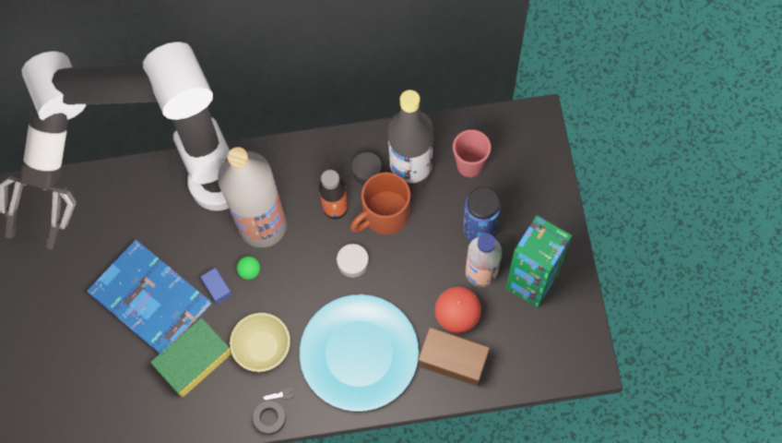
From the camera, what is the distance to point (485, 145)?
209.5cm

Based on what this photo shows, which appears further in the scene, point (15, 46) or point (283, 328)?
point (15, 46)

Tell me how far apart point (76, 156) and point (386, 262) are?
1.051 meters

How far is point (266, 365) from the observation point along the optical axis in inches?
79.44

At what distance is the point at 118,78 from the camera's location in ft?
5.867

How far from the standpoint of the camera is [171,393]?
79.41 inches

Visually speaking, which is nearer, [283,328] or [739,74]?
[283,328]

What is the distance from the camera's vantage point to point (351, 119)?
282.6 cm

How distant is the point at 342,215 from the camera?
2.115 m

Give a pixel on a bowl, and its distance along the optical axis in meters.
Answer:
(259, 341), 2.041 meters

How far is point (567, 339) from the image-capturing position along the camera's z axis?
2034 millimetres

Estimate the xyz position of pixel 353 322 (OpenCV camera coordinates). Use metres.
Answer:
(-0.066, 0.177, 2.049)

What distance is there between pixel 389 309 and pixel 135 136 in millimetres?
981

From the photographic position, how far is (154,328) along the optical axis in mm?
2041

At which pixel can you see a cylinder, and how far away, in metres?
(352, 260), 2.070 metres

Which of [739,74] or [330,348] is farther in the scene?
[739,74]

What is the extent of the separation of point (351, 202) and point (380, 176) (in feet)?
0.319

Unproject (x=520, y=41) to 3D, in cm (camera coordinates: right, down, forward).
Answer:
(28.6, -39.9, 257.9)

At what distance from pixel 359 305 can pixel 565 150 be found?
1.583ft
